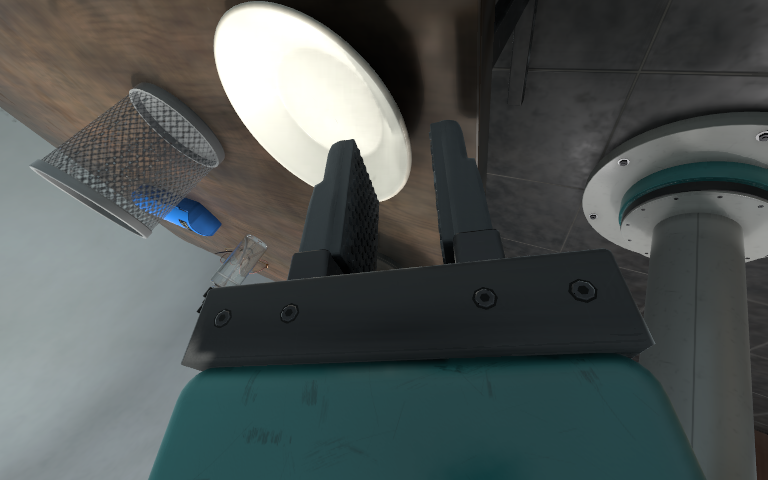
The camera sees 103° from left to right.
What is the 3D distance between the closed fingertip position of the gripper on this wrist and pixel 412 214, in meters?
0.097

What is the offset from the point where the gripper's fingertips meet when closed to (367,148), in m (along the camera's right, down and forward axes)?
(-0.016, -0.022, 0.045)

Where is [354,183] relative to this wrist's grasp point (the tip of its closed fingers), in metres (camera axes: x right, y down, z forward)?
(-0.017, 0.010, -0.021)

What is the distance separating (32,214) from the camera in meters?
0.781

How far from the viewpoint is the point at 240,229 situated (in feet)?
1.627

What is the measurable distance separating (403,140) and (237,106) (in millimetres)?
102

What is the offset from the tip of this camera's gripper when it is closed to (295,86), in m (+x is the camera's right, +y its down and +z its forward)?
(-0.053, -0.050, 0.032)

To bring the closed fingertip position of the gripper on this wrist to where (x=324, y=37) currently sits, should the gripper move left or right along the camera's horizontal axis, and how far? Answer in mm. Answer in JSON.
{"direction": "left", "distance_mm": 29}

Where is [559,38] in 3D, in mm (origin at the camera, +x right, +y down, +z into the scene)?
(416, -477, 727)

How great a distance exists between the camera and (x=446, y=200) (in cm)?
8.8

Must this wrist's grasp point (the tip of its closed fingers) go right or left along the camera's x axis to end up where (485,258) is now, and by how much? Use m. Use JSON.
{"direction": "right", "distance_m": 0.017}

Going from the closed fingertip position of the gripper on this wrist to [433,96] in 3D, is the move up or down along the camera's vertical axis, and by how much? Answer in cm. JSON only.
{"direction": "up", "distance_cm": 3.4}

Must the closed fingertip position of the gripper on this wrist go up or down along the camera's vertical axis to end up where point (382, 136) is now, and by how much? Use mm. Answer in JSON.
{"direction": "up", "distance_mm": 24}

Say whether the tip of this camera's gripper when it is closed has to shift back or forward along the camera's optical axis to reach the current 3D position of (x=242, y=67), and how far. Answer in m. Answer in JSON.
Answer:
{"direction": "forward", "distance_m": 0.023}

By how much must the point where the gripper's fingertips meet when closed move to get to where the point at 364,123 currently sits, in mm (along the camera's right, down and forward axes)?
(-17, -30, 30)

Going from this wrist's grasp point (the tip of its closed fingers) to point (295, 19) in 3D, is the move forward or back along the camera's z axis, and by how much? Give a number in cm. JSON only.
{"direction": "back", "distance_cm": 1.9}

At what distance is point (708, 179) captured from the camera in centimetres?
73.4

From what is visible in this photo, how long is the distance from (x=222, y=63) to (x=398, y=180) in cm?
10.1

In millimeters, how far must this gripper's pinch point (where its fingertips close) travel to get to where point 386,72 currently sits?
46

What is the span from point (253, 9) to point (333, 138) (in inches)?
2.93
